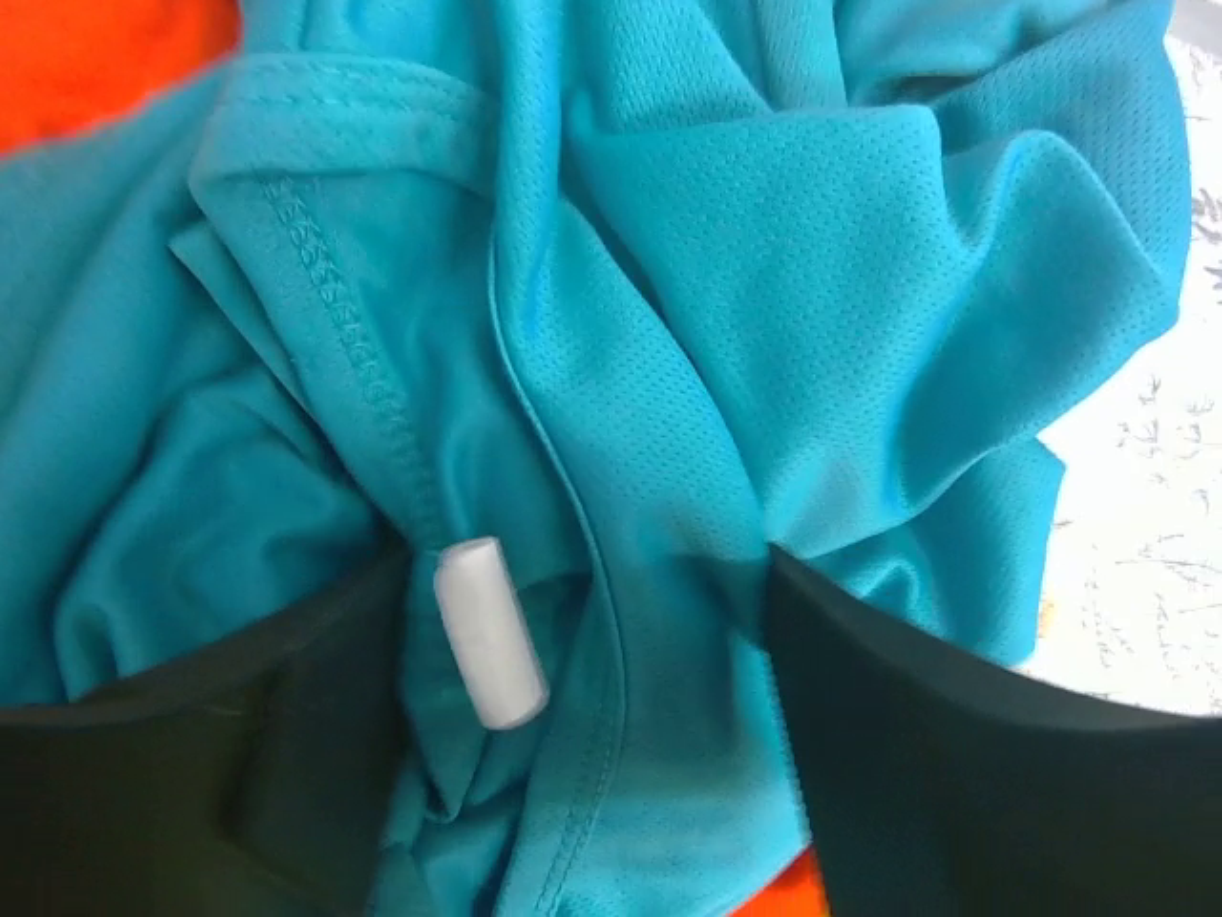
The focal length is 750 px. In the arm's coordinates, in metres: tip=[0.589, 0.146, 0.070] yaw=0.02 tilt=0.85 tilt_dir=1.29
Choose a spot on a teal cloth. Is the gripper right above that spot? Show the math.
Teal cloth: pixel (642, 291)
Going straight down, the gripper lands at: (589, 555)
Offset right in the image: about -0.001 m
Offset up in the image: about 0.047 m
Image right, in the arm's axes = (cos(yaw), sin(yaw)) = (cos(0.02), sin(0.02)) = (1.000, 0.020)
Image up, in the arm's axes = (-sin(yaw), cos(yaw)) = (-0.020, 1.000)
Move = offset right * image right + offset up * image up = -0.001 * (1.000, 0.020) + 0.047 * (-0.020, 1.000) = (-0.002, 0.047) m
Target = tip + move = (0.589, 0.146) + (-0.002, 0.047) = (0.587, 0.193) m
Length of the move = sqrt((-0.002)^2 + 0.047^2) = 0.047 m
Lined up (within 0.02 m)? 0.047 >= 0.02, so no
